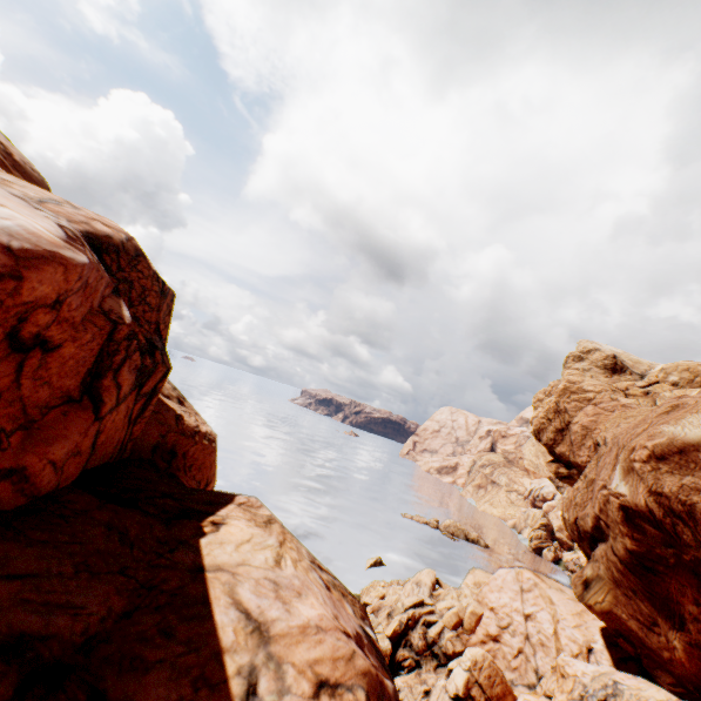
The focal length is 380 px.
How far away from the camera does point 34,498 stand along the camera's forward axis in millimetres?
8666

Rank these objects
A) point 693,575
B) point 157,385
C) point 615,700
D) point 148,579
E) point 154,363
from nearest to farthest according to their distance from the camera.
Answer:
point 148,579, point 154,363, point 157,385, point 693,575, point 615,700

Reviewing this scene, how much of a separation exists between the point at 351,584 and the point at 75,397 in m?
42.3

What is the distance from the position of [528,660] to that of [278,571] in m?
29.4

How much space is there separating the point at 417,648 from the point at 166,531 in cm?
3022

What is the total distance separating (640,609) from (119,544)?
2531 cm

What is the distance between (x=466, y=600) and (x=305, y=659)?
3189cm

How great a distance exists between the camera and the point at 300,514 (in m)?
59.1

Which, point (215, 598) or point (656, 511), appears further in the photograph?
point (656, 511)

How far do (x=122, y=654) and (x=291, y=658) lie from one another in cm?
307

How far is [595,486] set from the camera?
76.0ft

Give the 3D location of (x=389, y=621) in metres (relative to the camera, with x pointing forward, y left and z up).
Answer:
(33.77, -3.45, -23.95)

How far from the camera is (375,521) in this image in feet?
220

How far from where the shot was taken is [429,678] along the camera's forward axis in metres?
28.8

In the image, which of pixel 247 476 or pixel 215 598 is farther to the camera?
pixel 247 476

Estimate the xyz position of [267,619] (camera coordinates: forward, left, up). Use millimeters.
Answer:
(8233, 1784, -5768)

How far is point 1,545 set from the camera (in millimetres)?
6981

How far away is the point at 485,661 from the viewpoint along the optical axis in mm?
25959

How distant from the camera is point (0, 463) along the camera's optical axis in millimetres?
7753

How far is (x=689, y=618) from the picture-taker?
1797cm

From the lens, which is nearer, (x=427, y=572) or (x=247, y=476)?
(x=427, y=572)

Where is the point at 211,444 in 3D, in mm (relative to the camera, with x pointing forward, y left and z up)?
(21713, 7907, -5354)

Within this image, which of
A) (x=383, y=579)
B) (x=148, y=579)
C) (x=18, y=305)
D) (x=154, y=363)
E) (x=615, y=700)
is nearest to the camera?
(x=18, y=305)
